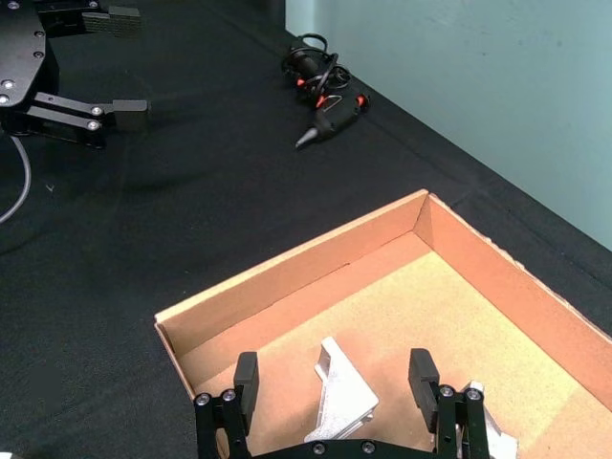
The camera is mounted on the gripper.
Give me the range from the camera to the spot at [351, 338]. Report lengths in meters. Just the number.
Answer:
0.230
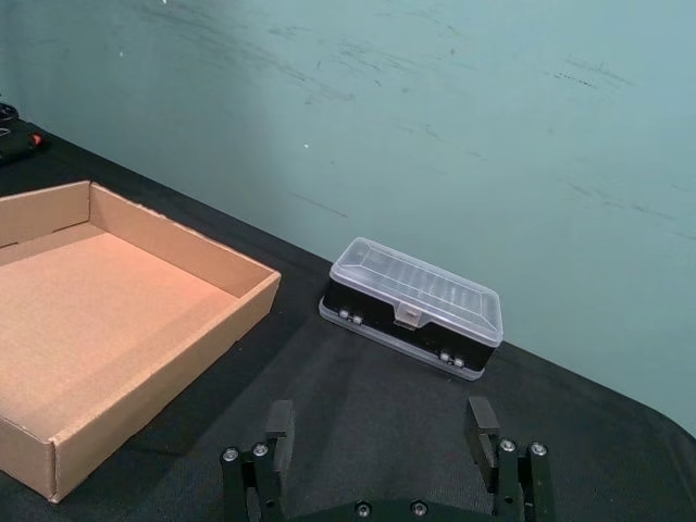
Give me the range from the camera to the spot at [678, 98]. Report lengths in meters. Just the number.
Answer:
0.527
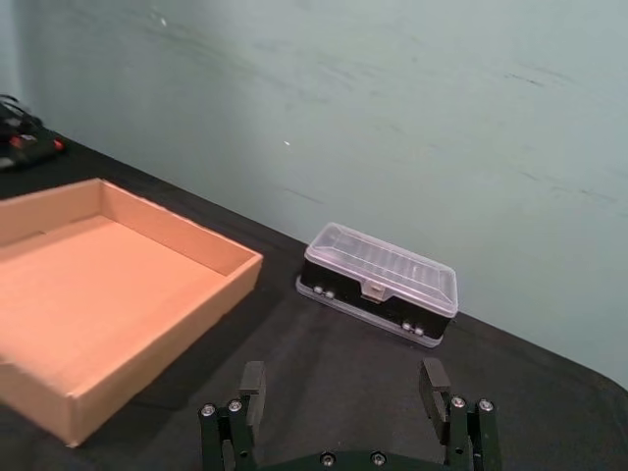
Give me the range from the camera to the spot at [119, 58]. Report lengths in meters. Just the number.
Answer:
0.819
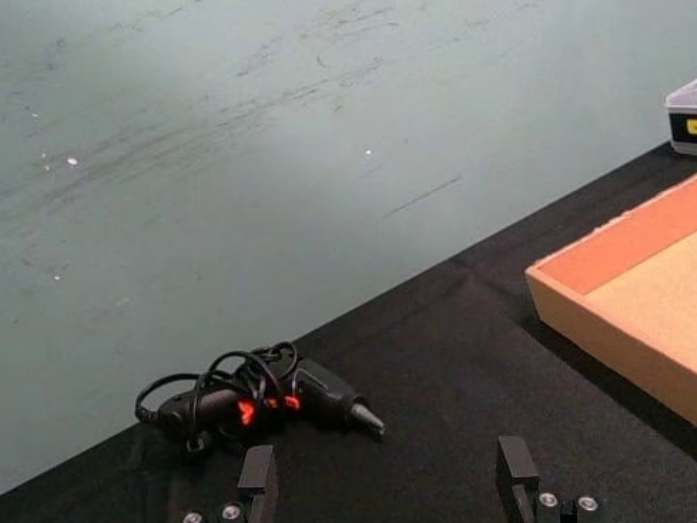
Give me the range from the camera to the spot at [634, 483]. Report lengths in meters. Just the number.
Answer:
0.243
